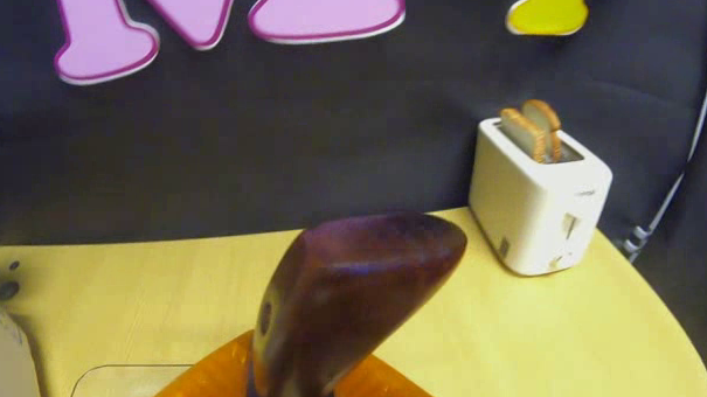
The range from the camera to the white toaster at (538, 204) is 40.5 cm.
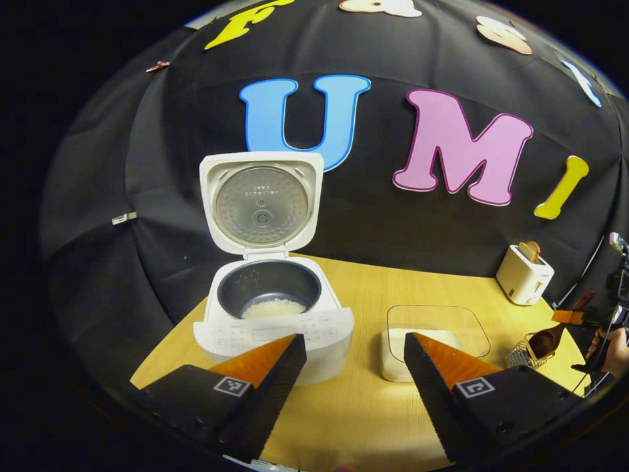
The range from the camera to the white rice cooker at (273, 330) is 24.5 cm.
